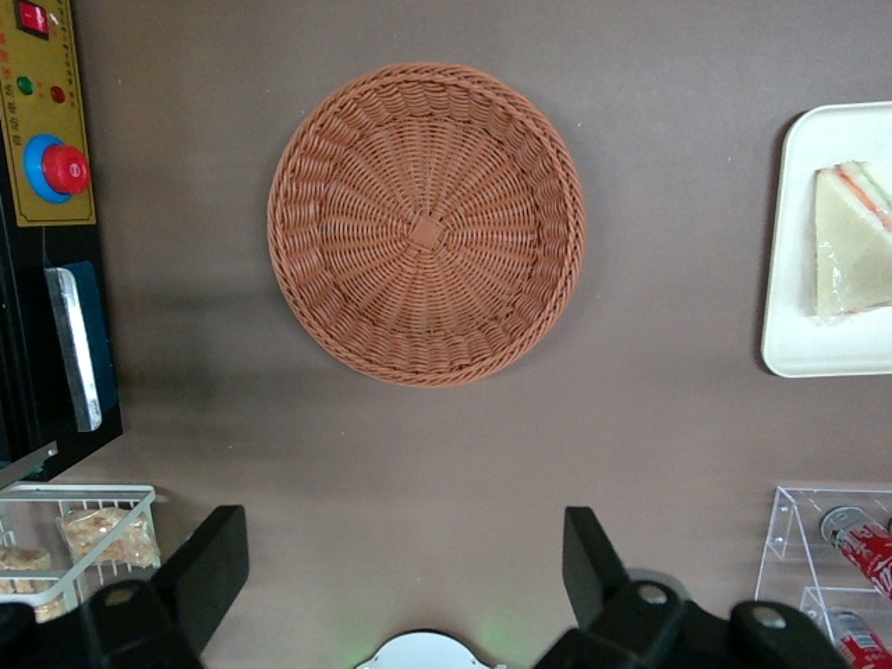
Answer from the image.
(1) Tell me the gap between the fingertips and the basket seen at 425,225.
Solution: 405 mm
